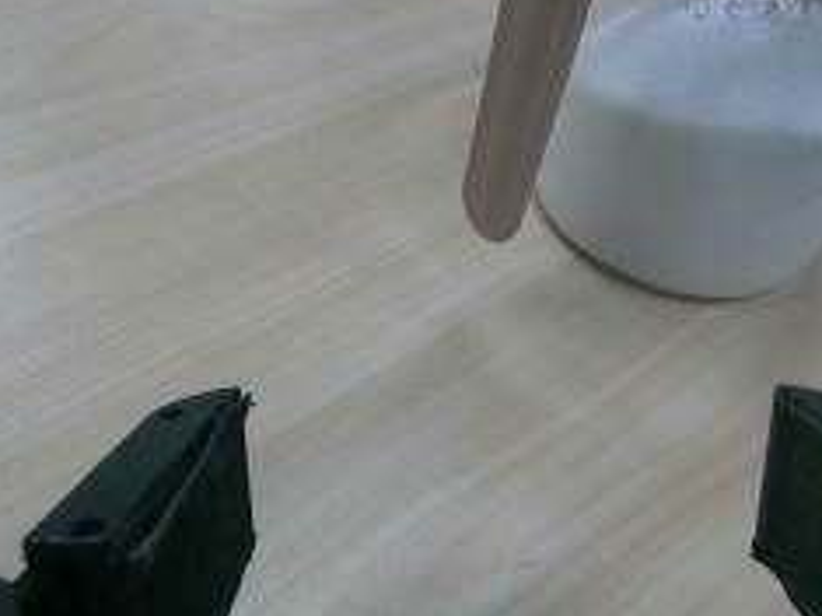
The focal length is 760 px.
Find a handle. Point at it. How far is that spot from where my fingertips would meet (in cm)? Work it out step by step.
Where the fingertips would meet: at (516, 421), depth ≈ 11.2 cm
Handle: at (522, 106), depth ≈ 13.6 cm
Forward = object depth − fingertip depth = 13.6 − 11.2 = 2.4 cm
Right of the fingertips ≈ 0.3 cm
Down from the fingertips ≈ -5.5 cm
Straight-line distance = √(forward² + right² + down²) = √(2.4² + 0.3² + (-5.5)²) = 6.0 cm
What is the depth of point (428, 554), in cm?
13.6
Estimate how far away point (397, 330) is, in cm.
16.8
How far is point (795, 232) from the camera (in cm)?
17.2
